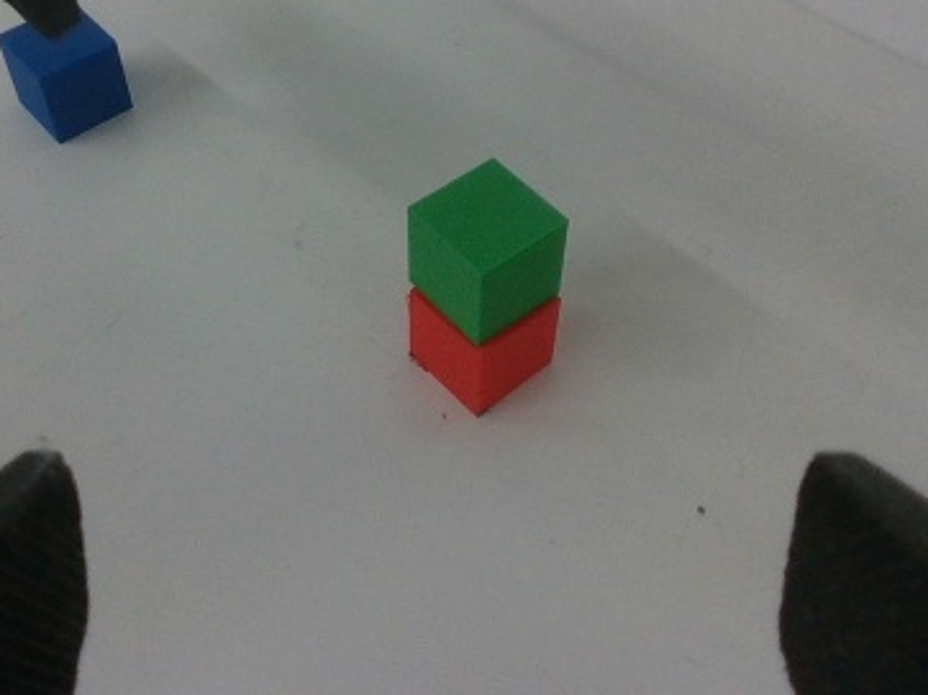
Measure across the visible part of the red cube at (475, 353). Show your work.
Physical size ≈ 6.8 cm
Edges: (411, 350), (551, 358)
Size in pixels = sqrt((551 - 411)^2 + (358 - 350)^2) = 140 px
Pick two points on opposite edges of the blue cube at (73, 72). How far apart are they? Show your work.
Physical size ≈ 6.4 cm
Edges: (16, 93), (118, 57)
Size in pixels = sqrt((118 - 16)^2 + (93 - 57)^2) = 108 px
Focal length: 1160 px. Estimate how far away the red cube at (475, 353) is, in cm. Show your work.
Depth = focal length * physical size / size in pixels = 1160 * 6.8 / 140 = 56.3 cm
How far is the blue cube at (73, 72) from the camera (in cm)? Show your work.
Depth = focal length * physical size / size in pixels = 1160 * 6.4 / 108 = 68.7 cm
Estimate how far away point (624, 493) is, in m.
0.522
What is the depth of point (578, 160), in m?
0.658
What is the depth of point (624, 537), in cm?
50.8
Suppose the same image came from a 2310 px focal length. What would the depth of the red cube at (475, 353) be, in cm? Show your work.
Depth = focal length * physical size / size in pixels = 2310 * 6.8 / 140 = 112.2 cm
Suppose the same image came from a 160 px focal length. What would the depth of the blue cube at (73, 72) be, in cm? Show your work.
Depth = focal length * physical size / size in pixels = 160 * 6.4 / 108 = 9.5 cm
